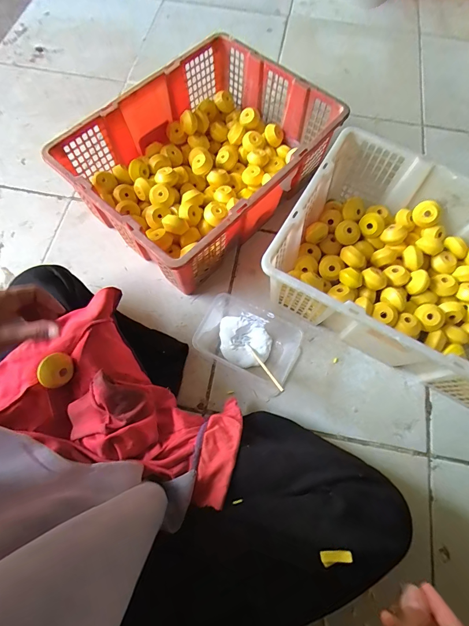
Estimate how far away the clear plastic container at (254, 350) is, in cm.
59.5
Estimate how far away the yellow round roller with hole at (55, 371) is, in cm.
45.4
